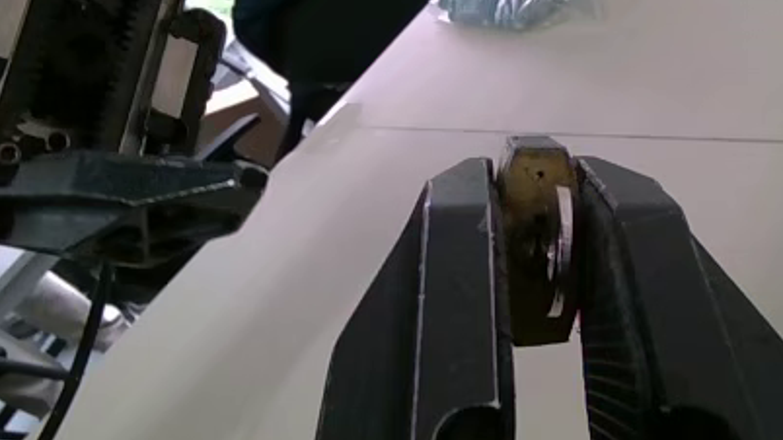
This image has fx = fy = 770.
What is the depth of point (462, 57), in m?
0.578
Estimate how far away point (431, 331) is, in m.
0.065
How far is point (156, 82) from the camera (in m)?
0.173
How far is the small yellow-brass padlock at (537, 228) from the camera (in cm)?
9.3
